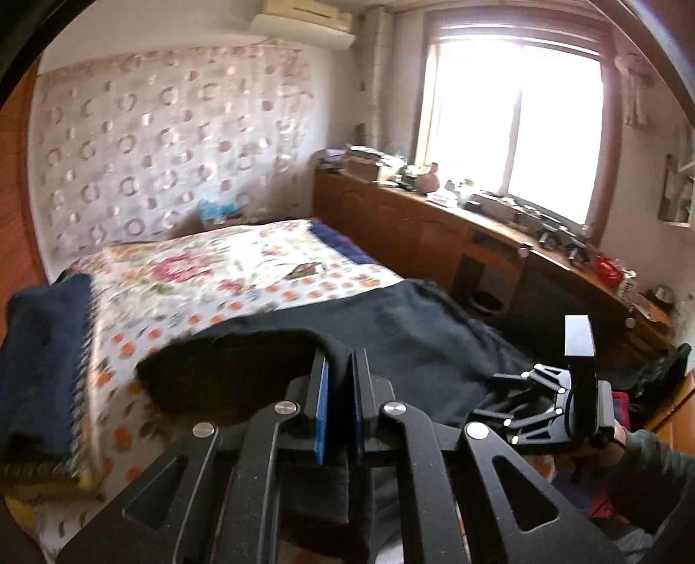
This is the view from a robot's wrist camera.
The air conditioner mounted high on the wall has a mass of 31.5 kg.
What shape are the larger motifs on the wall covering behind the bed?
Circular rings
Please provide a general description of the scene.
The photo shows a bright bedroom with a bed covered in patterned fabric, on which dark clothing is spread. A long wooden cabinet cluttered with small items runs beneath a large window. Black gripper fingers are visible in the foreground, and another black gripper device is held at the right.
Estimate the distance between the camera and the black garment at (417, 339). Tell me briefly.
Roughly 34.5 centimeters.
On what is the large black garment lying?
The large black garment is lying on the bed.
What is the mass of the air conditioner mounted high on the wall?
The air conditioner has a mass of 31.5 kg.
Estimate how far from the lens the bed at (195, 270) is. Tell me briefly.
Its depth is about 95.7 centimeters.
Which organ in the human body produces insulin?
The pancreas
